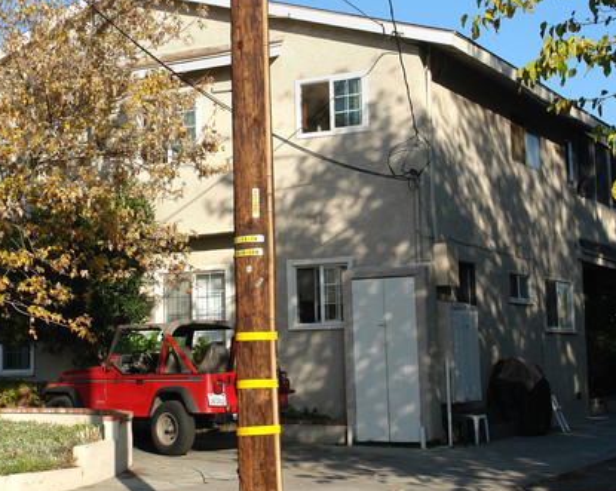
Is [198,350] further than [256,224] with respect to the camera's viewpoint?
Yes

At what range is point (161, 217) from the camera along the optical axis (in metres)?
18.5

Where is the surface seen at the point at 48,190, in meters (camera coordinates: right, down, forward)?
(-3.33, -0.70, 12.59)

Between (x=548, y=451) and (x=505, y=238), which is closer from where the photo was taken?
(x=548, y=451)

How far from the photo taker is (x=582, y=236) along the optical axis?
78.4 ft

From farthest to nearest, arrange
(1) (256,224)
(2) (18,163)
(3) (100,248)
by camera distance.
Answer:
(3) (100,248) > (2) (18,163) > (1) (256,224)

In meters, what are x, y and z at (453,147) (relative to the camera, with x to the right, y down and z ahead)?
(2.55, -1.73, 17.68)

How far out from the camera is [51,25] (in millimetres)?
13957

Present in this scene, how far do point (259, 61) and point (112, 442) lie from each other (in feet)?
22.3

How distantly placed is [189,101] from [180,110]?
500 mm

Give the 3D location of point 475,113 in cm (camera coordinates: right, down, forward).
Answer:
(314, -249, 1887)

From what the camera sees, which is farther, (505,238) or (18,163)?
(505,238)

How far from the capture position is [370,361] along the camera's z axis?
1616 centimetres

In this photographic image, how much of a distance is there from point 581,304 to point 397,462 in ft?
35.2

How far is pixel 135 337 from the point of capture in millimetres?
17854

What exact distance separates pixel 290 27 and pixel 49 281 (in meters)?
6.22

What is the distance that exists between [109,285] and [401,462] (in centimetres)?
609

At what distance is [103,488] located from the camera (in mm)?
11805

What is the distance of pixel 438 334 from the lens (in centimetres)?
1625

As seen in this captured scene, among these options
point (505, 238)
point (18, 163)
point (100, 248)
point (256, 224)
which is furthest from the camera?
point (505, 238)

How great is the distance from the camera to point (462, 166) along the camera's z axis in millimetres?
18046

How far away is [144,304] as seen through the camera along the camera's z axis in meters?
17.8

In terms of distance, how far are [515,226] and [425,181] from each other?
466 centimetres
